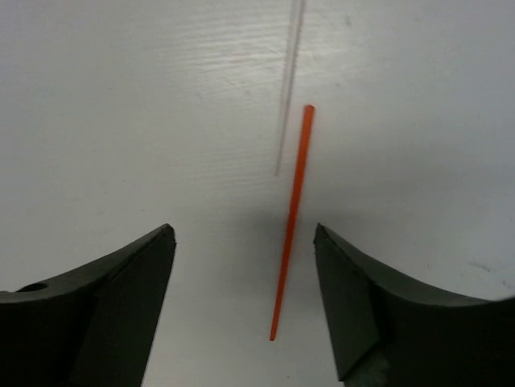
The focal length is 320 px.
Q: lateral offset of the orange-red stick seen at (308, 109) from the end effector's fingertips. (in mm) That's 40 millimeters to the right.
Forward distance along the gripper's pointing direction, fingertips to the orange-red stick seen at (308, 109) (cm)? 9.9 centimeters more.
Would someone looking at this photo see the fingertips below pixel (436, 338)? No.
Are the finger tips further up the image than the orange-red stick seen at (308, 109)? No.
